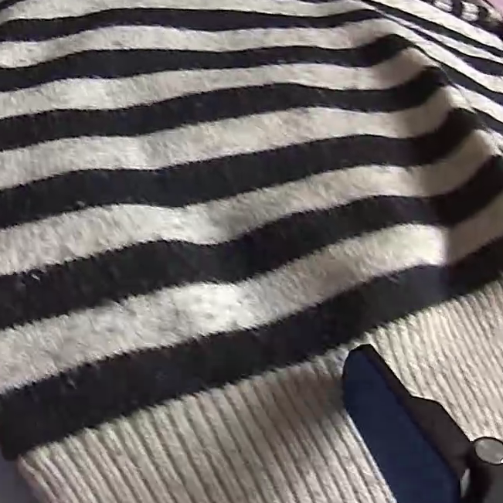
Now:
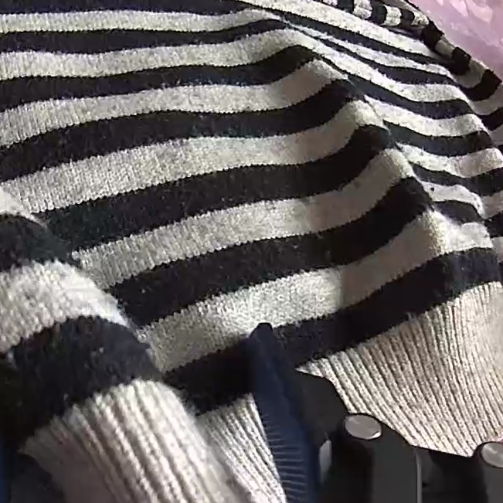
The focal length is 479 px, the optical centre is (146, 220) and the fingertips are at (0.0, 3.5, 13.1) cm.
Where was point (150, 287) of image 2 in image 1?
[287, 231]
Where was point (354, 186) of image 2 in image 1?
[450, 160]
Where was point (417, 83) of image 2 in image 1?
[495, 74]
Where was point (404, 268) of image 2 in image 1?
[496, 233]
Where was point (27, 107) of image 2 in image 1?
[161, 74]
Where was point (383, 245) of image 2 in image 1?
[478, 211]
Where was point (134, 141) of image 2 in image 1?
[262, 107]
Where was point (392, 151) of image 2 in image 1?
[481, 132]
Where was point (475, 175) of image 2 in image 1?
out of view
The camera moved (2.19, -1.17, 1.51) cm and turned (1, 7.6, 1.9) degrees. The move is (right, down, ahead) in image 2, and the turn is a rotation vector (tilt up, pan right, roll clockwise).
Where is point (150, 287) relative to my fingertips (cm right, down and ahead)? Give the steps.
Same point in image 1: (287, 231)
Lens distortion: small
Corrected for the turn = (287, 231) rotated by (-1, -7.6, -1.9) degrees = (221, 235)
Shift in x = 221 - 150 = 71 px
Pixels from centre = 221 - 146 = 75 px
Depth = (focal length * move right - pixels from centre * move ahead) / shift = (479 * 2.19 - 75 * 1.51) / 71 = (1049.01 - 113.25) / 71 = 935.76 / 71 = 13.2 cm
Right of the camera = (x - centre x) * depth / focal length = (150 - 146) * 13.2 / 479 = 0.1 cm
Down from the camera = (y - centre y) * depth / focal length = (287 - 220) * 13.2 / 479 = 1.8 cm
From the fingertips = (right, down, depth) - fingertips = (0.1, 1.8, 13.2) - (0.0, 3.5, 13.1) = (0.1, -1.7, 0.1) cm
Is that point where the fingertips would close? maybe
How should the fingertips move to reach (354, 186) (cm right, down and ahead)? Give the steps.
Same point in image 1: (450, 160)
Lens distortion: too large to triangulate
Estimated depth: about 16.0 cm
Right of the camera: about 7.5 cm
Down from the camera: about -1.2 cm
From the fingertips = (right, down, depth) - fingertips = (7.5, -1.2, 16.0) - (0.0, 3.5, 13.1) = (7.5, -4.7, 2.9) cm
Is that point where the fingertips would close? no
